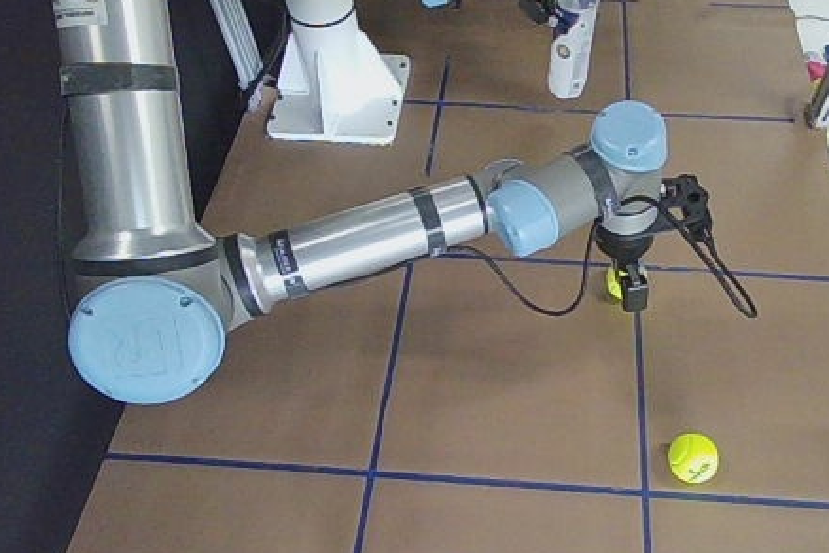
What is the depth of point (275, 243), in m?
0.758
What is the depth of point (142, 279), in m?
0.570
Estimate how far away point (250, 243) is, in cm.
75.8
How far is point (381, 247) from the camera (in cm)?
78.0
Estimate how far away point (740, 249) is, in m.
1.262
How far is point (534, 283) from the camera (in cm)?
122.0
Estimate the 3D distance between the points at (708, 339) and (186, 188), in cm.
83.7
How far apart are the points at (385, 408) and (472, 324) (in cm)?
19.9
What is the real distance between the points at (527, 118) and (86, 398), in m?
0.954
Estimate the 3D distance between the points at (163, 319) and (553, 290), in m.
0.727
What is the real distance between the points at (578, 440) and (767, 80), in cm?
94.5
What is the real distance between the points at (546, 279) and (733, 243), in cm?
35.6
